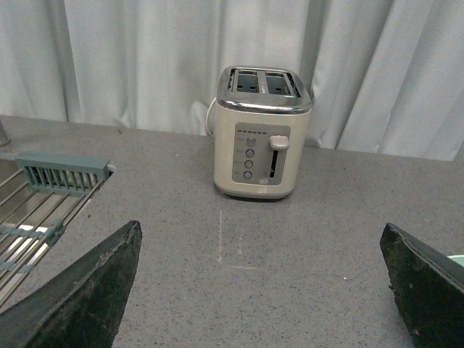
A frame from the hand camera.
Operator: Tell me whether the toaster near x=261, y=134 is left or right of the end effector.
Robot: right
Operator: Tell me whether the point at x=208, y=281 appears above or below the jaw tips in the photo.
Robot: below
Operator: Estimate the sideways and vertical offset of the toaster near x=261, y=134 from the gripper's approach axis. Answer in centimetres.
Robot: 3.5 right, then 9.5 down
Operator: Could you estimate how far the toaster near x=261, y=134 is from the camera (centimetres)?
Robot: 43.9
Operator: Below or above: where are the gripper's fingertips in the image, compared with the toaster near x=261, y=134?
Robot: below
